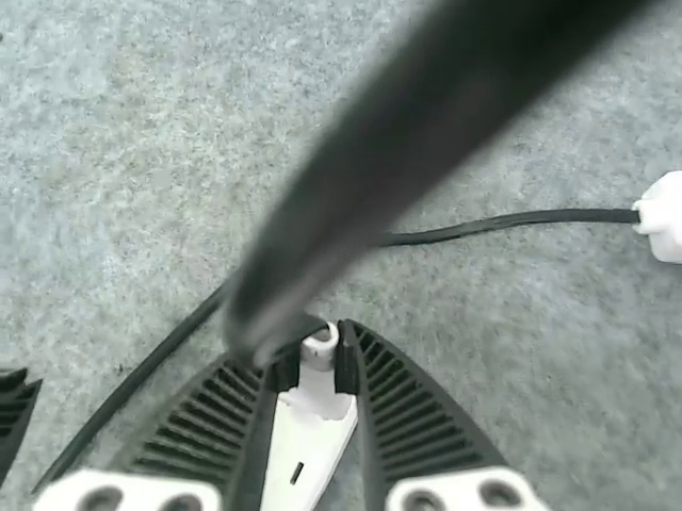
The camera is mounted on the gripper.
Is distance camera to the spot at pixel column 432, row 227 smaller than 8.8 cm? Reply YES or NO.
NO
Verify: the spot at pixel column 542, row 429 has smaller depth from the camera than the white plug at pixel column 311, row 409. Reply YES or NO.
NO
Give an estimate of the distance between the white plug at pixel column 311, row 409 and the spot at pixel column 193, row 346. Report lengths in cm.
7.3 cm
